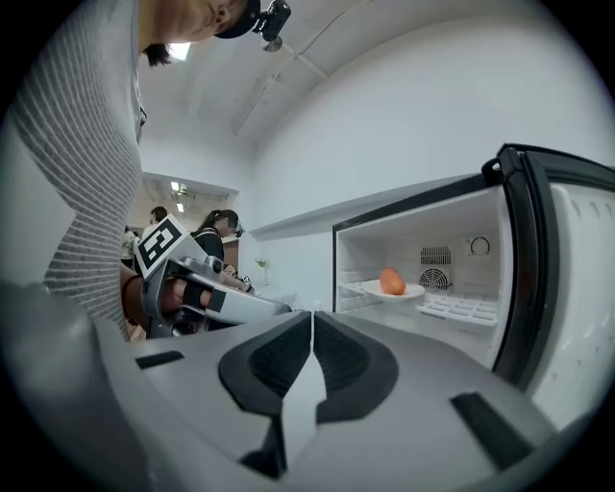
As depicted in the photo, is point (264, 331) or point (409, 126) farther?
point (409, 126)

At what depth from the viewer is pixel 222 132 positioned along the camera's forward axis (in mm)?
2143

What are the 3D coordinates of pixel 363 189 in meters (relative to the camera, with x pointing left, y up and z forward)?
(-0.345, 0.337, 0.855)

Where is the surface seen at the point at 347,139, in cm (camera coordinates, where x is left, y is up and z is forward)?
(-29.5, 79.9, 96.4)

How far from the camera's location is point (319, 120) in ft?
4.024

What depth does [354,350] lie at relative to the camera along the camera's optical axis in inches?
2.53

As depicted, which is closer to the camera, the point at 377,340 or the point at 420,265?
the point at 377,340

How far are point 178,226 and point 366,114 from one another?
51.47 inches

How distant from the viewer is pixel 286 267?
5.094 feet

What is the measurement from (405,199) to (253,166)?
115.06 inches

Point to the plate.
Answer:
(413, 290)

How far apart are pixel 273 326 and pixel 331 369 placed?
5.0cm

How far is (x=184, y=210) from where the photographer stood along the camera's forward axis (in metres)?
4.161

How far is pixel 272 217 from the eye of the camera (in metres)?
1.678

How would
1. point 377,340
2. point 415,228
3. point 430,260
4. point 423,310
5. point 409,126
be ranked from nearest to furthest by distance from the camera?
point 377,340 → point 423,310 → point 415,228 → point 430,260 → point 409,126

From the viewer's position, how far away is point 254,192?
2.204 meters

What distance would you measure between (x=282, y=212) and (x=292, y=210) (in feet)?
0.559

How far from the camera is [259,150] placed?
232.8 centimetres
